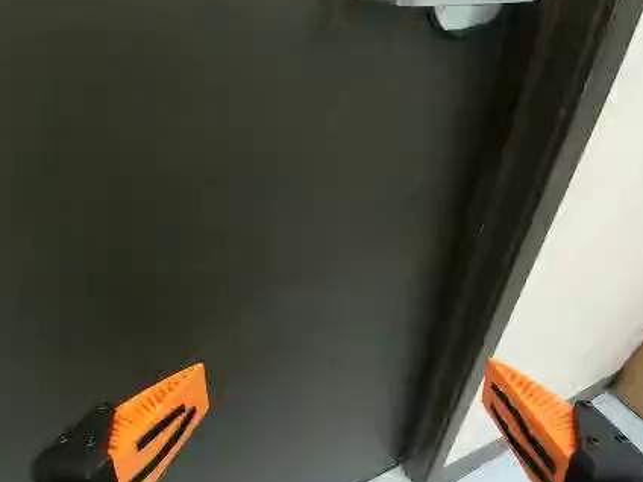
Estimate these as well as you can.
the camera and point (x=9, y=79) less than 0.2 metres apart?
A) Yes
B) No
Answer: B
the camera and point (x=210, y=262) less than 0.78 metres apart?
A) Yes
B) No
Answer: A
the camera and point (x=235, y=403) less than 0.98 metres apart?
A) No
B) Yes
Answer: B
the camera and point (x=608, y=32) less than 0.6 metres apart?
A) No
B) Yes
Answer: B
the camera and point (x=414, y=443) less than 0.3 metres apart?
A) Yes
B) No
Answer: B
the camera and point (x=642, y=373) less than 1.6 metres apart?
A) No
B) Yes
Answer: B
